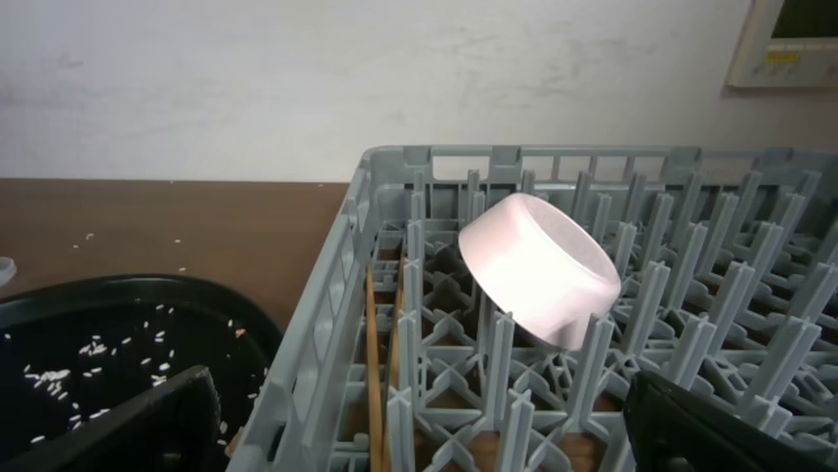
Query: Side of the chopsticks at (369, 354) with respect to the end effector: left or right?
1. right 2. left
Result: 2.
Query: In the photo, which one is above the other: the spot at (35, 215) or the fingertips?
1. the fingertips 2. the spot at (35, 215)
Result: 2.
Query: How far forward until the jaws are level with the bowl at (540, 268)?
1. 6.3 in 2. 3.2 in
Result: 1.
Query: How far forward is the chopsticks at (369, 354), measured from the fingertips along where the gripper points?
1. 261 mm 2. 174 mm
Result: 2.
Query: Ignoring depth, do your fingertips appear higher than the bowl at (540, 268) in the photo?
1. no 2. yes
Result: 1.
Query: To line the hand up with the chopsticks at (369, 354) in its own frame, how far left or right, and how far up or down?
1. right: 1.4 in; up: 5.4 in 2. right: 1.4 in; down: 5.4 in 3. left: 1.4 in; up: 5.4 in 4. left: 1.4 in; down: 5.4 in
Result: 4.
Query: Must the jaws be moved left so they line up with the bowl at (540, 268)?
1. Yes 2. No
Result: 2.
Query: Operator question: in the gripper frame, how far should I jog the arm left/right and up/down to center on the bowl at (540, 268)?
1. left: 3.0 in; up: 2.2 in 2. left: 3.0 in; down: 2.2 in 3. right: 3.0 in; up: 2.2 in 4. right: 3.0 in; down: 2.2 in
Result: 4.
